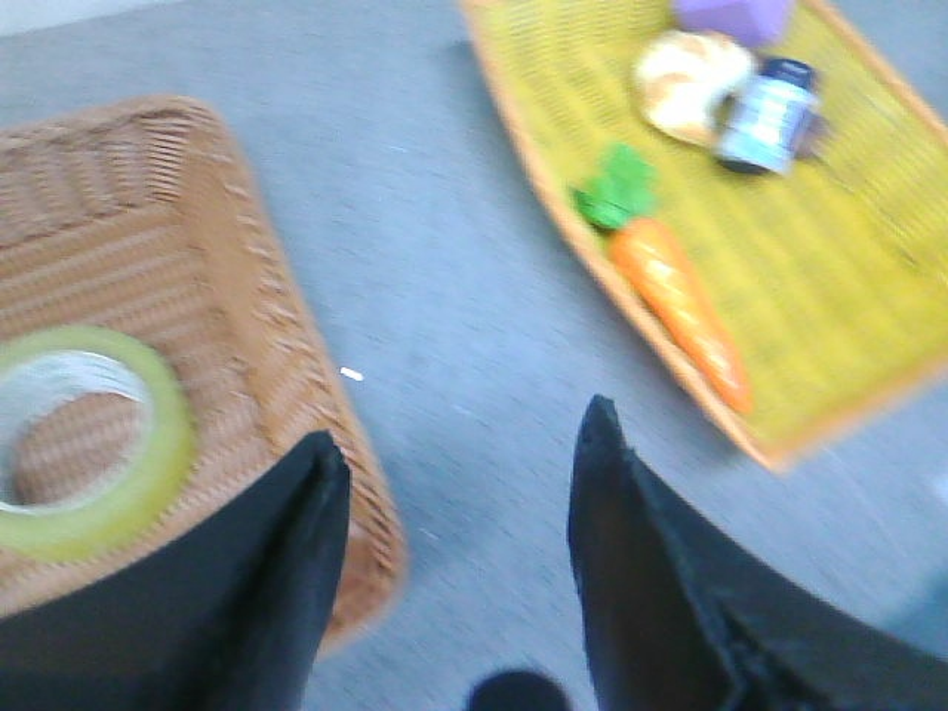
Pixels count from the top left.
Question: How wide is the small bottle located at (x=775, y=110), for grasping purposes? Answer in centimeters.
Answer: 5.5 cm

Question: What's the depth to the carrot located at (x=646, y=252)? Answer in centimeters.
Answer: 47.0 cm

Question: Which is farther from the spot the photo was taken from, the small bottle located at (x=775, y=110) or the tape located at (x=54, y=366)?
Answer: The small bottle

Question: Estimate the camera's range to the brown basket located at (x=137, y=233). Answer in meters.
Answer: 0.459 m

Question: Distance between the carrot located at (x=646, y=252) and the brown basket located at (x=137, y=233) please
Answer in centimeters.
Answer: 32.3 cm

